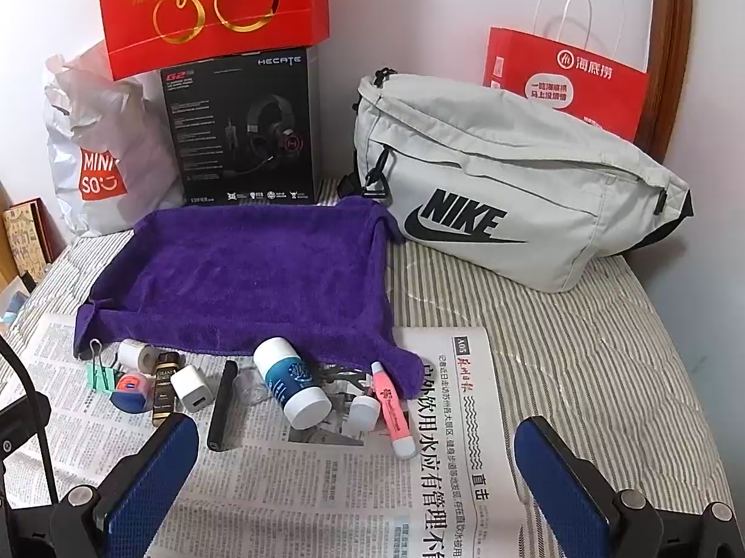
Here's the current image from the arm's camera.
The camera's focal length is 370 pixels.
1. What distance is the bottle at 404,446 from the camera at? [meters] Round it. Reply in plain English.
Its depth is about 0.27 m.
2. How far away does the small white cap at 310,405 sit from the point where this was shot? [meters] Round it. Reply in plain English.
About 0.27 m from the camera.
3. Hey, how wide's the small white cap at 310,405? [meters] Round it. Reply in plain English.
Best guess: 0.03 m.
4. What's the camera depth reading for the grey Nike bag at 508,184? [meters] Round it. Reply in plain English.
0.35 m, roughly.
